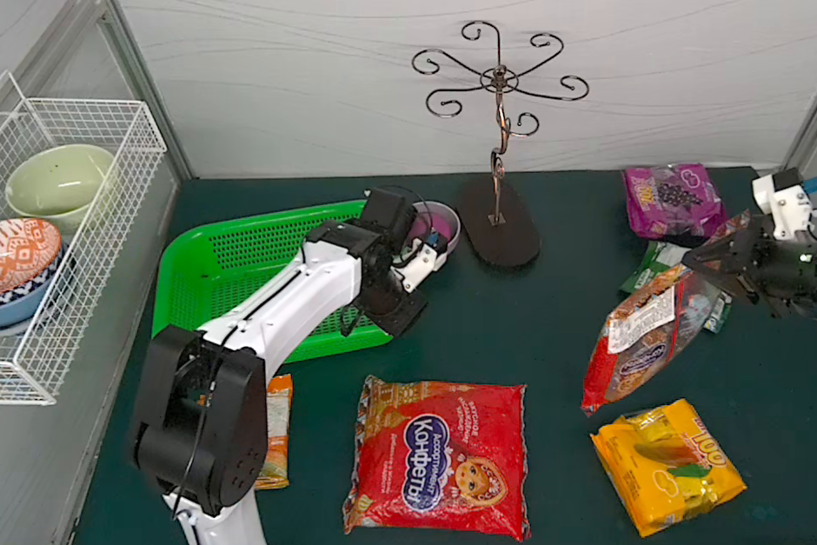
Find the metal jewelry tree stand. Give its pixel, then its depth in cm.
(499, 219), 114.5 cm
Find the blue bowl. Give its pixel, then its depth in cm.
(11, 309), 58.0 cm
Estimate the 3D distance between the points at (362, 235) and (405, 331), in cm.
19.1
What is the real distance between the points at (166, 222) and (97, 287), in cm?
54.6
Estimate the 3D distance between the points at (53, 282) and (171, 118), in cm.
63.7
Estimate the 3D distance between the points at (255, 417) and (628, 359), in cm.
44.0
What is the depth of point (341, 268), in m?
0.63
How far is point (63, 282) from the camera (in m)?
0.62
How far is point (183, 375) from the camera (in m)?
0.51
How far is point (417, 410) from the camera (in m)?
0.88
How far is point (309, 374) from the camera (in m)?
0.96
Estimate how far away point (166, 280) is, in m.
0.96
